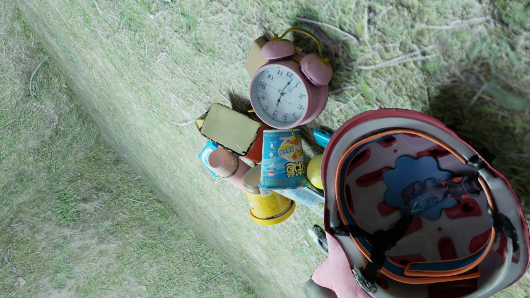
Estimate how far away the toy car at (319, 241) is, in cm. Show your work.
Edge pixels: (311, 225), (328, 255)
True size across the view ≈ 8.9 cm
Size in the image = sqrt((328 - 311)^2 + (255 - 225)^2) = 34 px
Focal length ≈ 380 px
Depth = focal length * true size / size in the image = 380 * 8.9 / 34 = 99.5 cm
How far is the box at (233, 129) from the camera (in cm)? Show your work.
Edge pixels: (195, 120), (262, 152)
True size across the view ≈ 16.0 cm
Size in the image = sqrt((262 - 195)^2 + (152 - 120)^2) = 74 px
Depth = focal length * true size / size in the image = 380 * 16.0 / 74 = 82.2 cm
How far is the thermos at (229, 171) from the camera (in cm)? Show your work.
Edge pixels: (207, 158), (243, 182)
True size across the view ≈ 10.9 cm
Size in the image = sqrt((243 - 207)^2 + (182 - 158)^2) = 43 px
Depth = focal length * true size / size in the image = 380 * 10.9 / 43 = 96.3 cm
